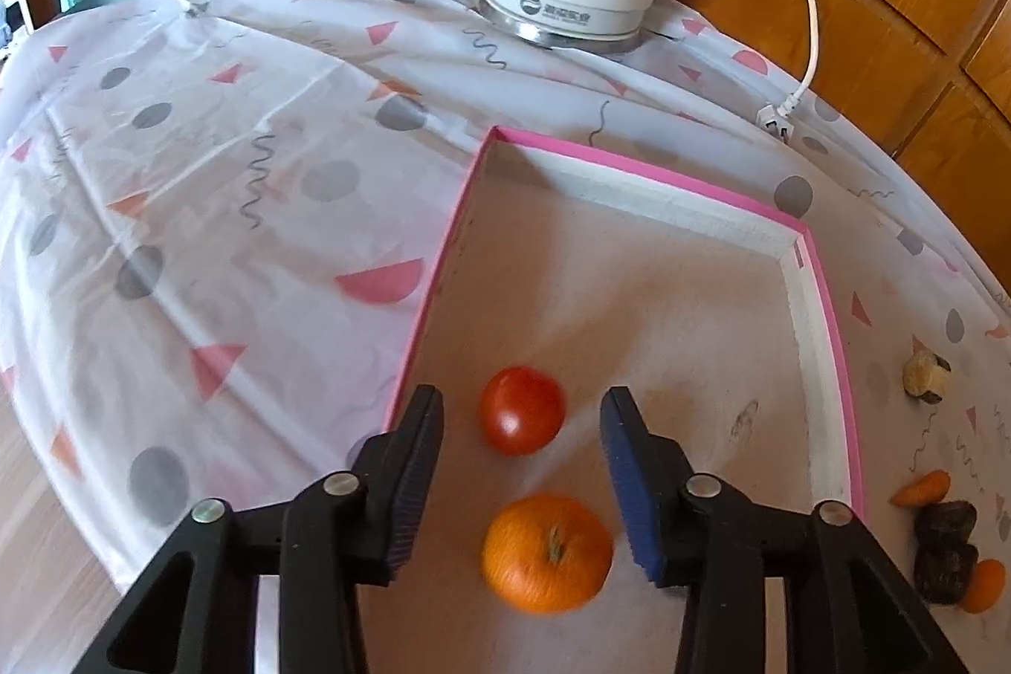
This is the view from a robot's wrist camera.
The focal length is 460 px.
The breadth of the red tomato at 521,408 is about 29mm.
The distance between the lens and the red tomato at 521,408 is 147mm.
